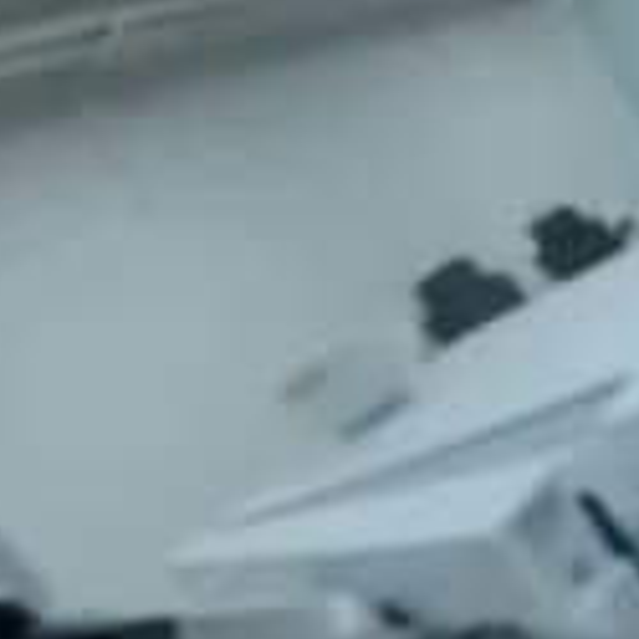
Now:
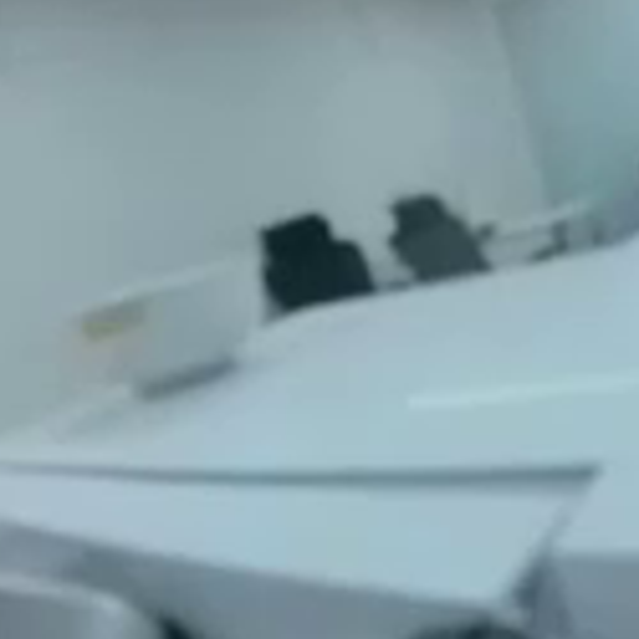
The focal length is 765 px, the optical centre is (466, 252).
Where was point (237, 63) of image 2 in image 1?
[348, 140]
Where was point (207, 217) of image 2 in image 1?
[356, 284]
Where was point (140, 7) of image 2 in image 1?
[244, 117]
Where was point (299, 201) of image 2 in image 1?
[442, 250]
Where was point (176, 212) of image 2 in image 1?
[323, 285]
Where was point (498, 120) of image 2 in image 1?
[606, 115]
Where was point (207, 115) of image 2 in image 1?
[334, 195]
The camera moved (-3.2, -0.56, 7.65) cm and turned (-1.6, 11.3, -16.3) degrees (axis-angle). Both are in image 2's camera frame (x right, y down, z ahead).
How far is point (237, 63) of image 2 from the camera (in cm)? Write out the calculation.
In image 1: (348, 140)
Lens distortion: too large to triangulate
Depth by eye ~ 411.7 cm
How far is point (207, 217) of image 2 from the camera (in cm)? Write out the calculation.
In image 1: (356, 284)
Lens distortion: too large to triangulate
Depth by eye ~ 376.5 cm
